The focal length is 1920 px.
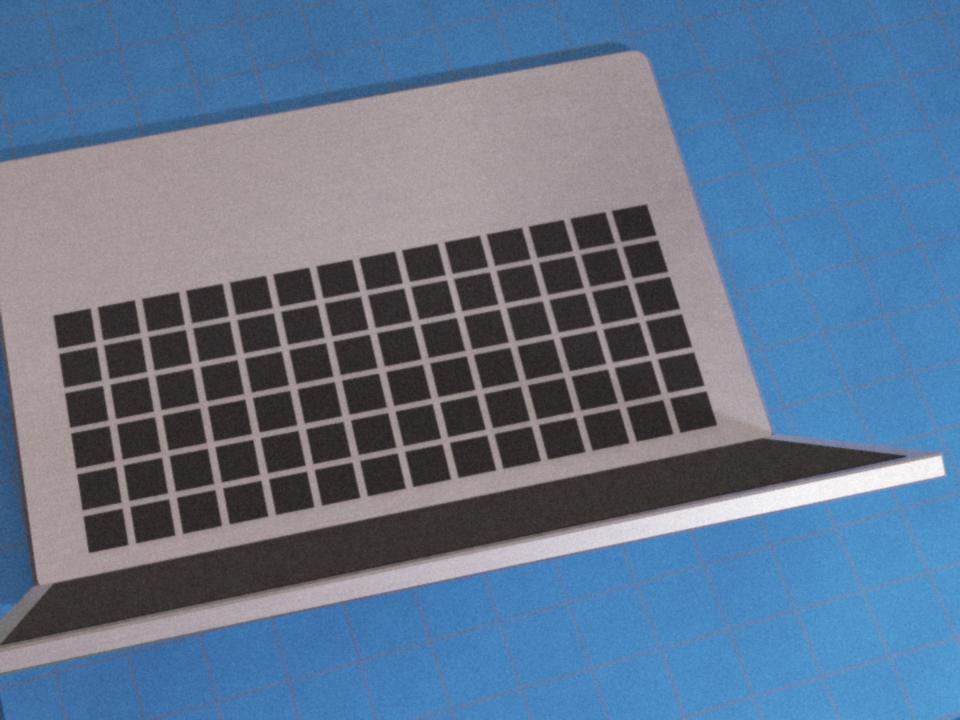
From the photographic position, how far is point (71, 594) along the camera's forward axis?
698 mm

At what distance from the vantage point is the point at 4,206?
846 millimetres

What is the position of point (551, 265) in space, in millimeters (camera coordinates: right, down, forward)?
(31, -41, 838)

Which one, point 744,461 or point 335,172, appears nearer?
point 744,461

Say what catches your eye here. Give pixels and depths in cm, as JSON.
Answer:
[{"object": "laptop", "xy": [375, 357], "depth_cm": 81.5}]

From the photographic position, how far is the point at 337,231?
33.24 inches

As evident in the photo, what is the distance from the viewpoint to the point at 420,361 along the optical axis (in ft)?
2.675

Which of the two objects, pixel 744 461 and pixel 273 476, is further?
pixel 273 476

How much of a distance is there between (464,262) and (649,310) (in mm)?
83

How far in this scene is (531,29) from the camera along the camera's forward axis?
2.994 ft

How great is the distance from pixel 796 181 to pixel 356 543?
0.307 meters

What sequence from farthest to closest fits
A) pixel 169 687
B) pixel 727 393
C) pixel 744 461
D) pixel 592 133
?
pixel 592 133, pixel 727 393, pixel 169 687, pixel 744 461

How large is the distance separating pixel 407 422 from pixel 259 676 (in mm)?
121

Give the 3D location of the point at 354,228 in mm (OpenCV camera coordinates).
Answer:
(-55, -58, 845)

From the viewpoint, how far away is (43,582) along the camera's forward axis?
76.6 centimetres

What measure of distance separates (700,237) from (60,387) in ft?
0.931

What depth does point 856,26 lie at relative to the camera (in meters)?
0.918

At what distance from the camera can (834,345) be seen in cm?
83.7
